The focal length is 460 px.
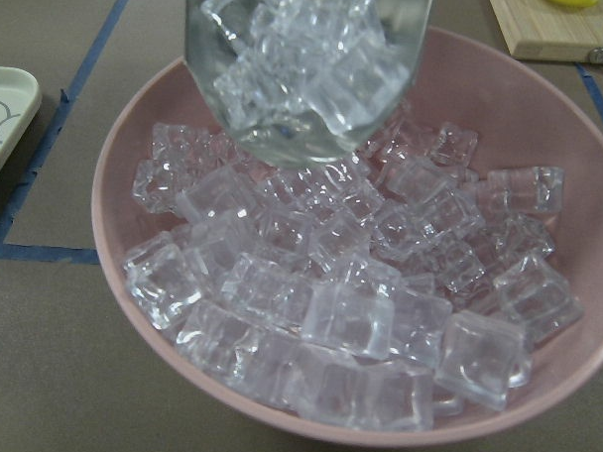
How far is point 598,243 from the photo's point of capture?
7.21 inches

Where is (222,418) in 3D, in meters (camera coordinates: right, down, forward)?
(-0.036, 0.089, 0.214)

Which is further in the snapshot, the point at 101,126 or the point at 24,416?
the point at 101,126

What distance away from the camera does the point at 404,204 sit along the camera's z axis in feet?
0.734

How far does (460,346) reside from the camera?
17.1 cm

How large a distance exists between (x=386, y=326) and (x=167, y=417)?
114 millimetres

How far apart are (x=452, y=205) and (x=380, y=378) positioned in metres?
0.096

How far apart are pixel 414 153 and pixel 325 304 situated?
10.2 centimetres

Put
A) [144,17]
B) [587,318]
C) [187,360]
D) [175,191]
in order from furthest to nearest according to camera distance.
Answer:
[144,17], [175,191], [587,318], [187,360]

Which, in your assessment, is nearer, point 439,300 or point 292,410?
point 292,410

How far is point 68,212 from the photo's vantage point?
0.278 metres

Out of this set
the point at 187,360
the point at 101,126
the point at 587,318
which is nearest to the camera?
the point at 187,360

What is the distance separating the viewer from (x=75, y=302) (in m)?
0.245

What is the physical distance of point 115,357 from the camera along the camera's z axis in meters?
0.229

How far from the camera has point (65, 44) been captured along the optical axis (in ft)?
1.230

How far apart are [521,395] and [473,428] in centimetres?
3.1

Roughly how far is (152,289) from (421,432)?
0.097m

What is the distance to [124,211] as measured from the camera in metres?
0.178

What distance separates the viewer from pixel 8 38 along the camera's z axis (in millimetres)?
378

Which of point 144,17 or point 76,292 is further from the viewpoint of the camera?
point 144,17

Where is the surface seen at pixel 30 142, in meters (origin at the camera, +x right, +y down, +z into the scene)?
(-0.182, -0.056, 0.311)

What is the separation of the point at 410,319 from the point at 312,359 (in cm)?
4.3

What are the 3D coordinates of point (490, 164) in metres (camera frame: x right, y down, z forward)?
(0.098, -0.032, 0.239)
